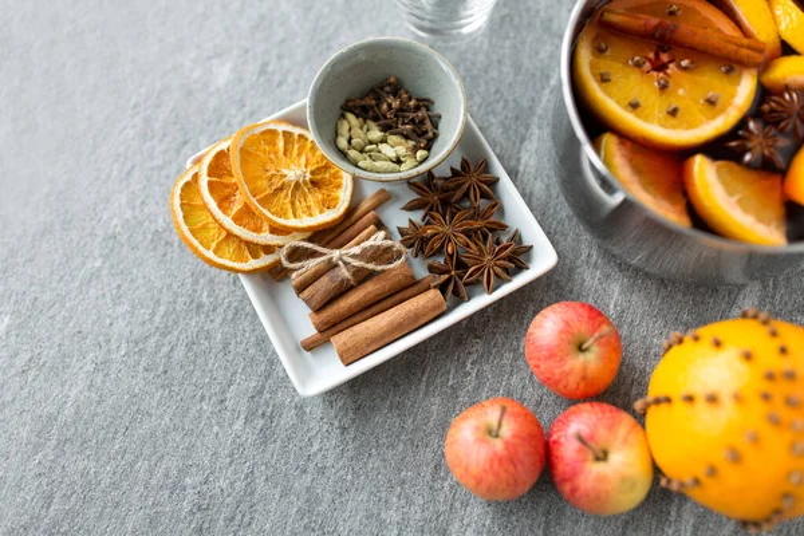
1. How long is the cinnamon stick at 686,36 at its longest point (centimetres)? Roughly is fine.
8 centimeters
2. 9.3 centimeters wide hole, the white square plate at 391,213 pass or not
nope
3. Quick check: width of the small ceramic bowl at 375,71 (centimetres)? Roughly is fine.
9 centimeters
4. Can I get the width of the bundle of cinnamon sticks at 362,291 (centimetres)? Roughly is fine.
7 centimeters
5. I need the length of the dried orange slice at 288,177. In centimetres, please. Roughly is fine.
7 centimeters
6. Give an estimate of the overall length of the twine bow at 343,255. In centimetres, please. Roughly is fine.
7 centimeters
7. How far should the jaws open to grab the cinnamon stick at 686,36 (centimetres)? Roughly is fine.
1 centimeter
